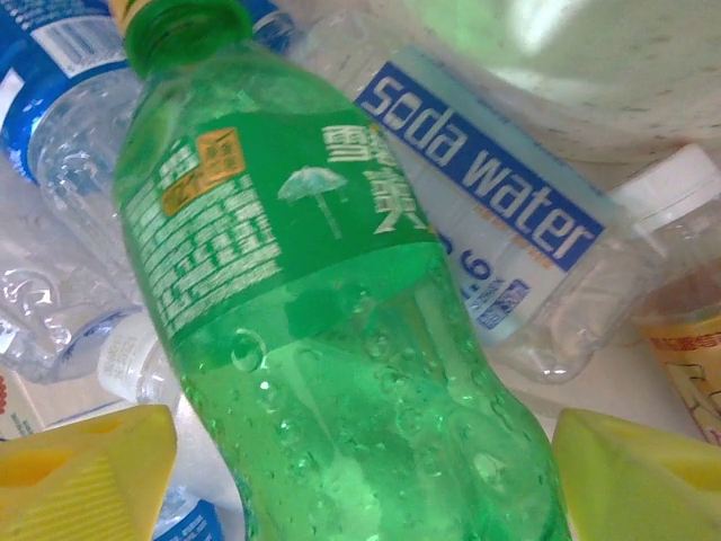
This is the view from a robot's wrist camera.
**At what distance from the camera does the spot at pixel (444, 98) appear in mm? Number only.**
121

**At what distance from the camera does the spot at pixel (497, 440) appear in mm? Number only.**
69

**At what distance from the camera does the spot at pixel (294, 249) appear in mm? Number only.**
67

